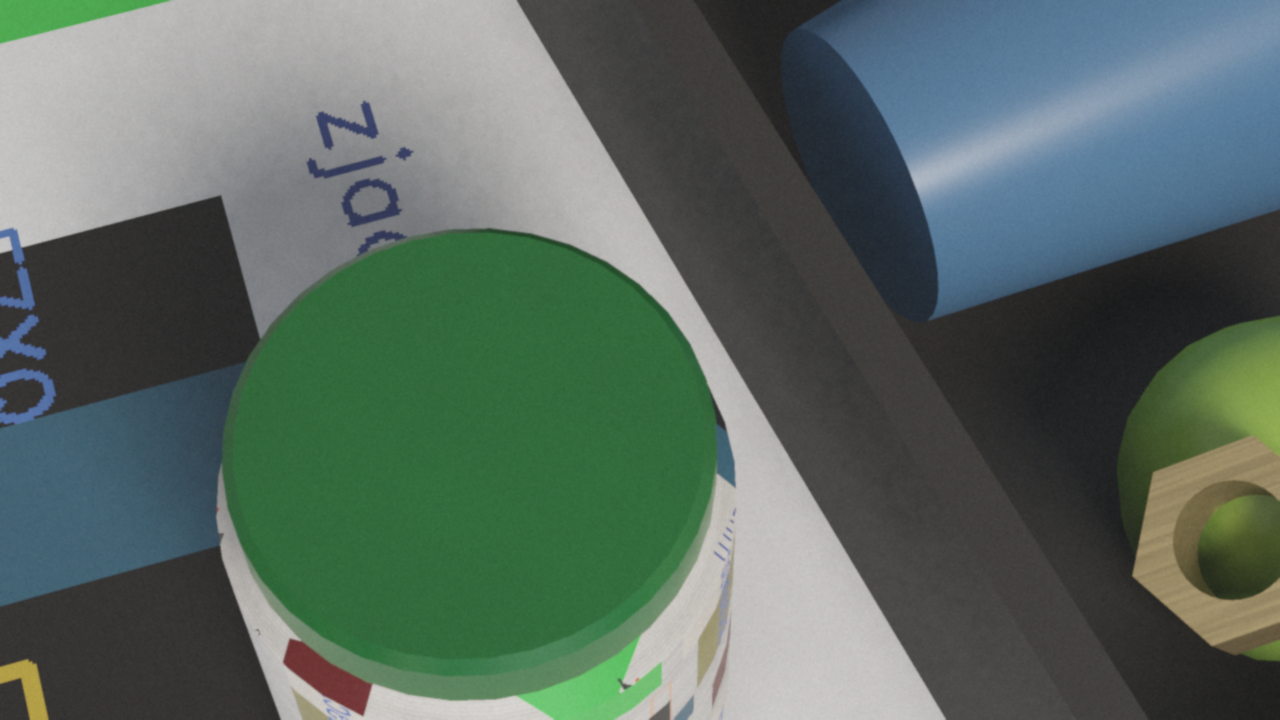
### Depth estimate for the jar at 480,492, please. Report lengths in cm. Number only.
44.0

### Is the distance from the camera to pixel 1127,126 smaller than the distance from the camera to pixel 58,190?
Yes

### Who's farther from the camera here, pixel 404,542 or pixel 1155,611?
pixel 1155,611

### Where along the depth axis is pixel 518,399, counting from the camera in cm? Number only.
44.7

### Find the depth of pixel 381,594. Report lengths in cm. Number only.
43.2

